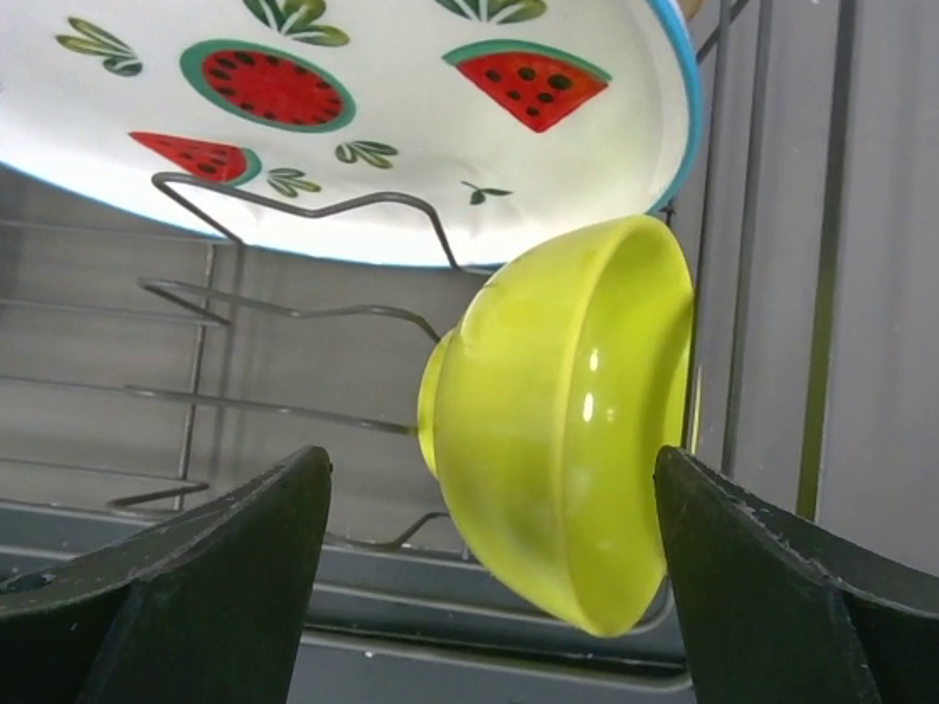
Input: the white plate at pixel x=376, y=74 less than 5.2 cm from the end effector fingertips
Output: No.
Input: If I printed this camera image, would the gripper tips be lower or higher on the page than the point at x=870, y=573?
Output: Higher.
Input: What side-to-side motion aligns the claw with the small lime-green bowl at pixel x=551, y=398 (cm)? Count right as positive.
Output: 1.3
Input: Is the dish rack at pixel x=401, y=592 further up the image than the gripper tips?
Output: No.
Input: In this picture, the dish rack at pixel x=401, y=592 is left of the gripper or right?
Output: left
